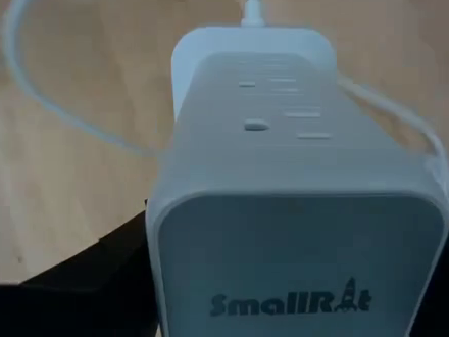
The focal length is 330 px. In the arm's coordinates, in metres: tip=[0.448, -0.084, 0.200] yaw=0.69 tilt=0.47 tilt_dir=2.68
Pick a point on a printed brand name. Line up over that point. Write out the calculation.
Printed brand name: pixel (290, 301)
Going straight down, the gripper lands at: (271, 213)
Error right in the image ≈ 0.009 m
Error up in the image ≈ -0.015 m
Image right, in the arm's axes = (cos(yaw), sin(yaw)) = (cos(0.69), sin(0.69)) = (0.771, 0.637)
Image up, in the arm's axes = (-sin(yaw), cos(yaw)) = (-0.637, 0.771)
Move = error right · image right + error up · image up = 0.009 · (0.771, 0.637) + (-0.015) · (-0.637, 0.771) = (0.016, -0.006) m
Target = tip + move = (0.448, -0.084) + (0.016, -0.006) = (0.464, -0.090) m
Distance to move = √(0.016² + (-0.006)²) = 0.017 m
Already lined up (within 0.02 m)? 0.017 < 0.02, so yes
